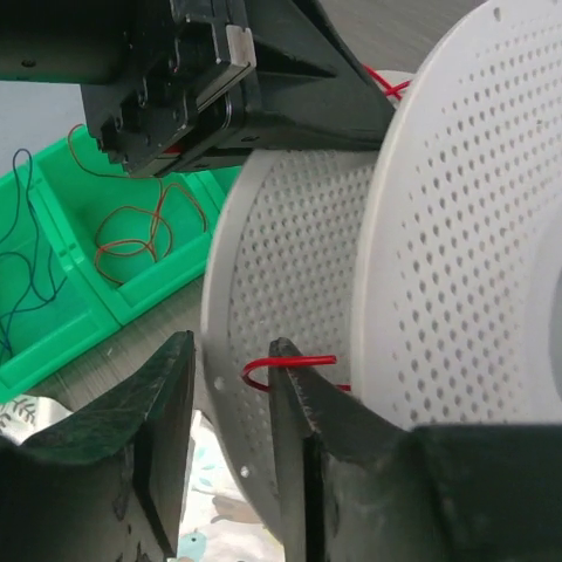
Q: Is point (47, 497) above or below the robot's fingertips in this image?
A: below
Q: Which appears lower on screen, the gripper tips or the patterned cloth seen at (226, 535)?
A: the patterned cloth seen at (226, 535)
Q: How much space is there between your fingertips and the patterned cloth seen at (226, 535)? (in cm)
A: 24.5 centimeters
